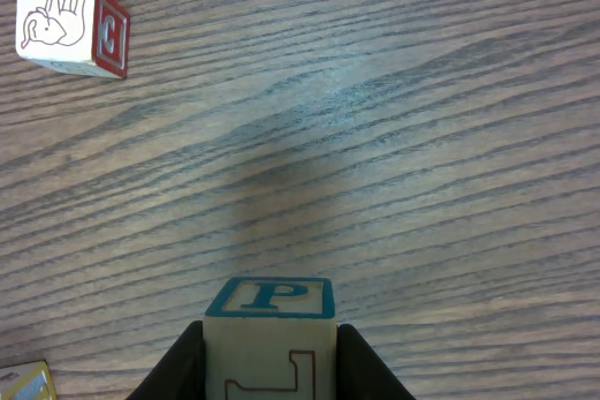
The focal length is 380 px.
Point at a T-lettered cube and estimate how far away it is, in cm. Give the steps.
Position in the image: (270, 329)
Edge pixels: (205, 345), (335, 345)
Size in the image = 335 - 205 = 130 px
Physical size ≈ 2.8 cm
Distance = focal length * physical size / size in the image = 380 * 2.8 / 130 = 8.2 cm
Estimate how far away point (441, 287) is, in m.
0.18
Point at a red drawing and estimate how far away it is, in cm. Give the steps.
Position in the image: (54, 22)
Edge pixels: (23, 24), (83, 24)
Size in the image = 83 - 23 = 60 px
Physical size ≈ 2.4 cm
Distance = focal length * physical size / size in the image = 380 * 2.4 / 60 = 15.2 cm
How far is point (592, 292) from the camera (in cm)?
17.3
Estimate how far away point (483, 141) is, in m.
0.17
